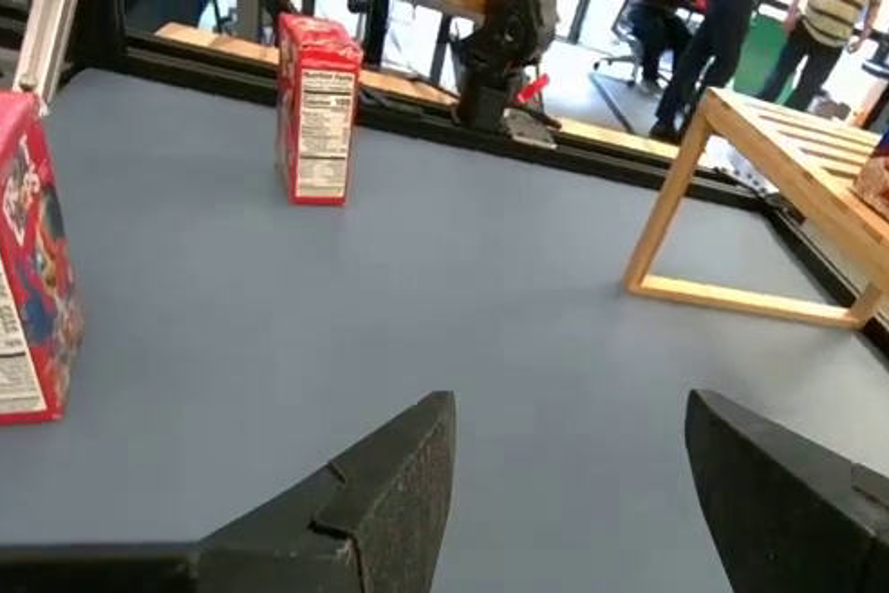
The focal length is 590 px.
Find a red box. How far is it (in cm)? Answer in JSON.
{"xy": [17, 306], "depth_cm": 21.8}
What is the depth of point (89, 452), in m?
0.253
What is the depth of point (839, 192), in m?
0.291
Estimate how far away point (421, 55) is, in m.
2.827
